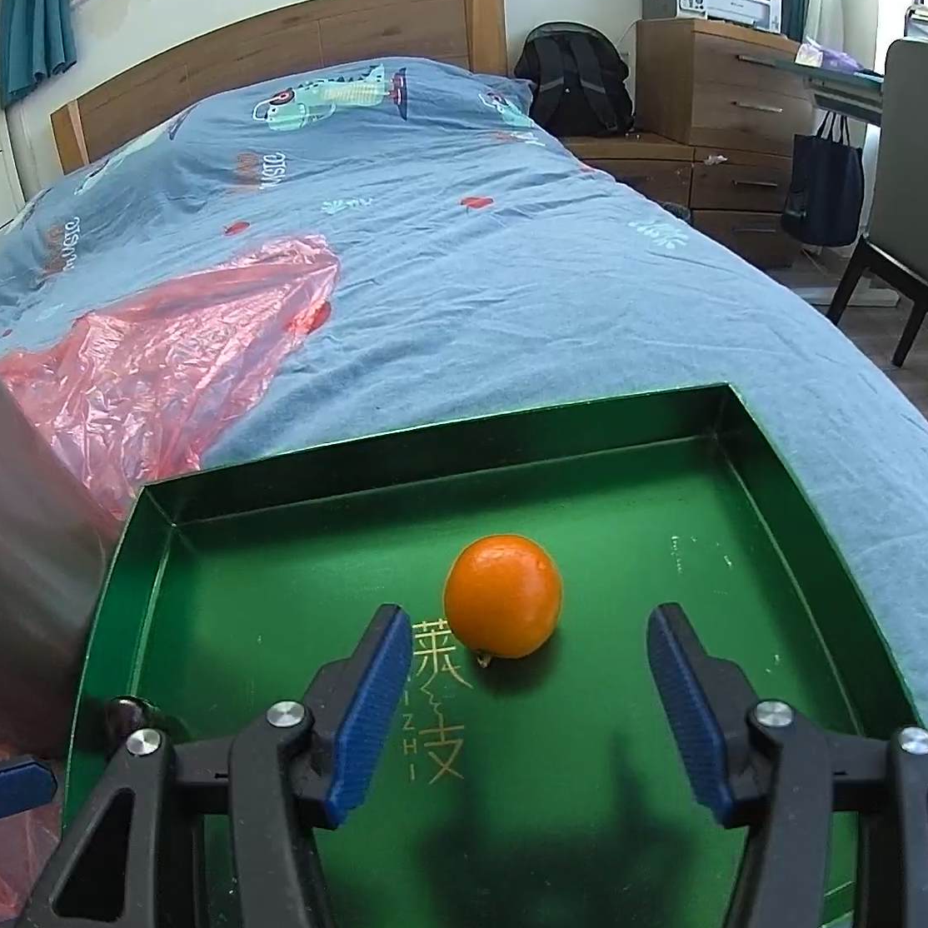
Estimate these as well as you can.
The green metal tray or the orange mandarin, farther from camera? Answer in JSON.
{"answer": "green metal tray"}
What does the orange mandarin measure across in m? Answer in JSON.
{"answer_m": 0.04}
